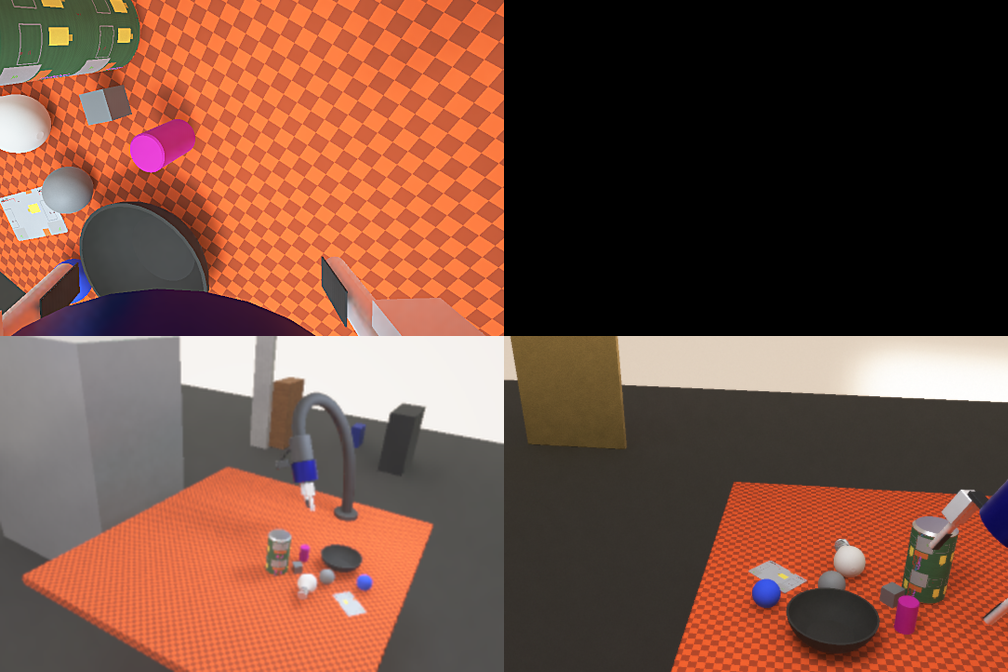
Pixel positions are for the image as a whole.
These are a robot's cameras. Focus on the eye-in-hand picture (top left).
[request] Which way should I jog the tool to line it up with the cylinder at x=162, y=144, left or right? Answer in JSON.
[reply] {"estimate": "left"}
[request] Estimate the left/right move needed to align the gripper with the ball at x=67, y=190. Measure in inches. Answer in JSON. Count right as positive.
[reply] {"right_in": -4.9}
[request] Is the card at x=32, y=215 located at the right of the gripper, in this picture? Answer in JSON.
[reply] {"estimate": false}
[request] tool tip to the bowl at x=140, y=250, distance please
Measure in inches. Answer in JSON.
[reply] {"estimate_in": 8.4}
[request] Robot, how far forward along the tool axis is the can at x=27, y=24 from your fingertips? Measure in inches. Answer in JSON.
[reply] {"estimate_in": 2.0}
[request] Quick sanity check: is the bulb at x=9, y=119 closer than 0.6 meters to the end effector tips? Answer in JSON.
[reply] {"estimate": true}
